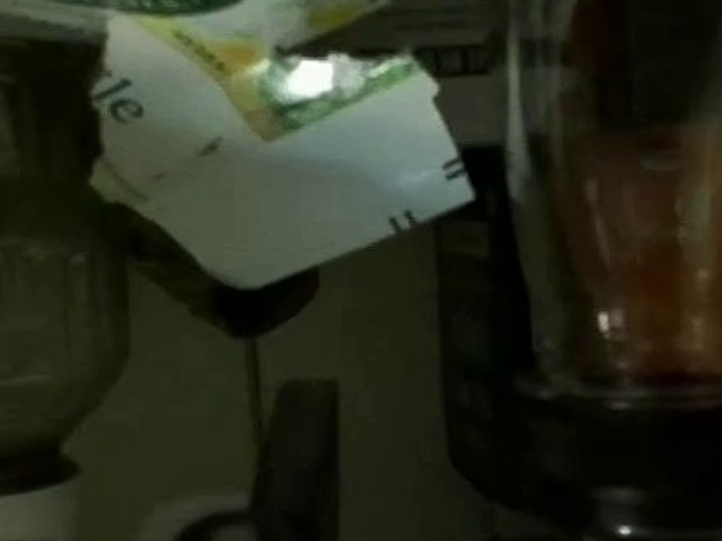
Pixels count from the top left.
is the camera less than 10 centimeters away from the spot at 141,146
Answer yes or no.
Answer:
no
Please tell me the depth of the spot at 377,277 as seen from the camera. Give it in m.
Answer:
0.434 meters
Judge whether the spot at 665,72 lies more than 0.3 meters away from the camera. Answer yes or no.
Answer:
no
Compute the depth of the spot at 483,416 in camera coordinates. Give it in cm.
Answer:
39.0 centimeters
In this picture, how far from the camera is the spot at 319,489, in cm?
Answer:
12.9 centimeters
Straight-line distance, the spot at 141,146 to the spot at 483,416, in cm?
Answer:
21.4 centimeters
